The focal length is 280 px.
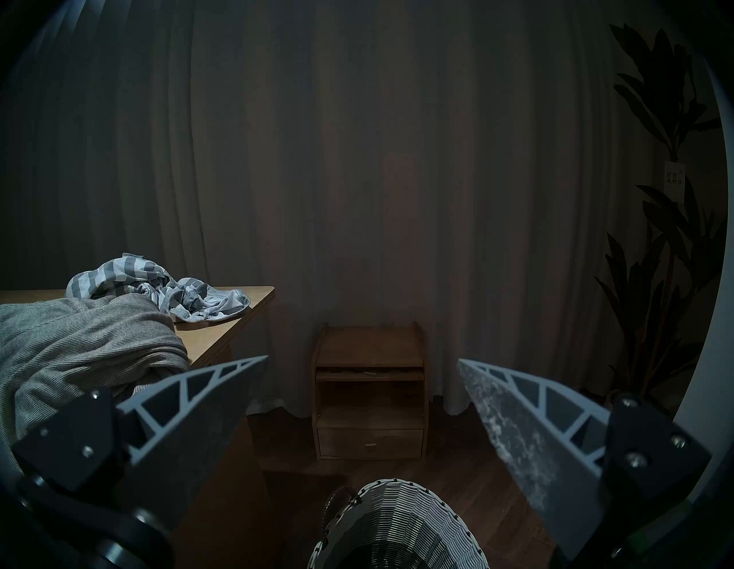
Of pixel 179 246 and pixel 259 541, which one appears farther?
pixel 179 246

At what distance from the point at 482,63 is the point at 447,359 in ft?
3.65

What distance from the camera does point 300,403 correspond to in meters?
1.24

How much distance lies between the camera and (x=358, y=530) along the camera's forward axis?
55.2 centimetres

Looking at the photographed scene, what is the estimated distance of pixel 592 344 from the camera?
109.3 centimetres

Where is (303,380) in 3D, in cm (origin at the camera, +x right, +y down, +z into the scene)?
(-26.5, 43.9, 122.5)

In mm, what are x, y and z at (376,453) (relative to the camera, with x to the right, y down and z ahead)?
(50, 635, 987)

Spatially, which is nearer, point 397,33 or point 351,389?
point 397,33

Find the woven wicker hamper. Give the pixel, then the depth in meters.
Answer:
[397, 528], 0.586 meters

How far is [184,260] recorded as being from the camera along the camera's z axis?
3.429 ft

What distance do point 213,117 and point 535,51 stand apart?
46.41 inches

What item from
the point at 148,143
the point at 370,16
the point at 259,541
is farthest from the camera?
the point at 148,143

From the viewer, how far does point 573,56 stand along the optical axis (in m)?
0.78

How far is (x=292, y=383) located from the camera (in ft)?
4.05

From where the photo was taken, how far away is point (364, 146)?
3.177 ft

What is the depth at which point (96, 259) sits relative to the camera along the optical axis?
1.05 m

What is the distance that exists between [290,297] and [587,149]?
49.36 inches

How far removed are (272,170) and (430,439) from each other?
1197mm
